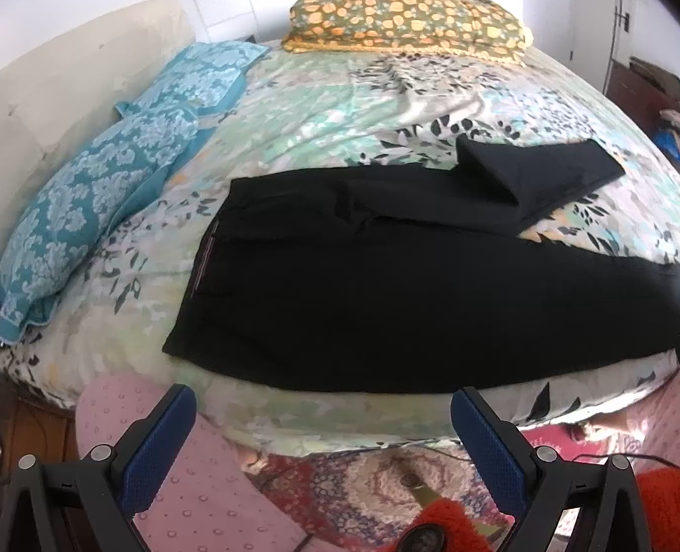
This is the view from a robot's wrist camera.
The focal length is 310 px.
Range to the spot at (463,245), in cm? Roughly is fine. 37 cm
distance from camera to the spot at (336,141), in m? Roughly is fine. 0.59 m
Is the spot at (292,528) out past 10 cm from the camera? yes
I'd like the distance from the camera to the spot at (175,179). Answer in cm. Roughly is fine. 60 cm
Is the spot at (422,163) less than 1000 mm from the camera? yes
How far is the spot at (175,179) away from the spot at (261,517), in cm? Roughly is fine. 66 cm
